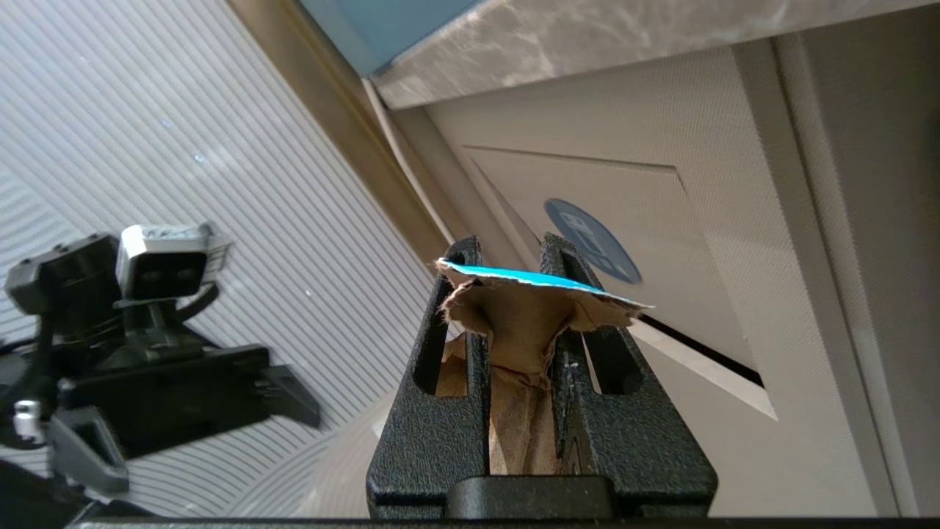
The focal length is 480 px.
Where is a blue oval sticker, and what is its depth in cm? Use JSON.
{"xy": [579, 226], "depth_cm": 37.0}
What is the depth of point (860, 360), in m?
0.222
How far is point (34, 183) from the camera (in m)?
0.502
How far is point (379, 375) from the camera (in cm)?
68.5
